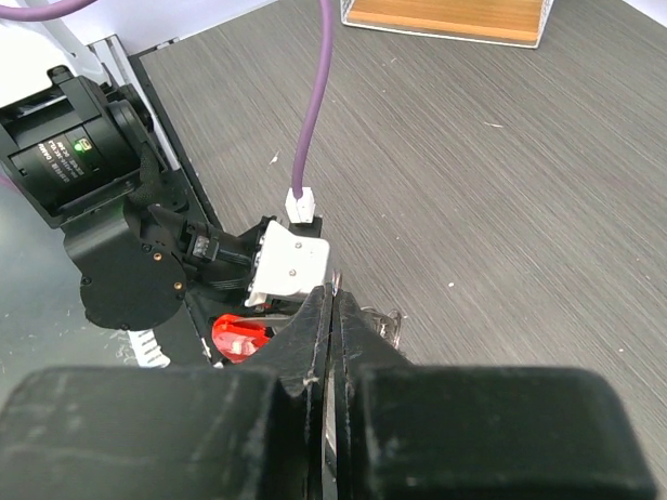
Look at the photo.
Which has the larger depth value, the spot at pixel column 427, row 231 or the spot at pixel column 286, row 248? Reply in plain English.
The spot at pixel column 427, row 231 is more distant.
What's the z-distance of the spot at pixel column 217, row 415 from the camera? Answer in cm. Reply in plain English.
I'd estimate 3.2 cm.
What's the as-the-crow-flies distance from the spot at pixel column 286, row 248 to the spot at pixel column 10, row 392? Answer in cm. Reply in plain English.
It comes to 37.0 cm.
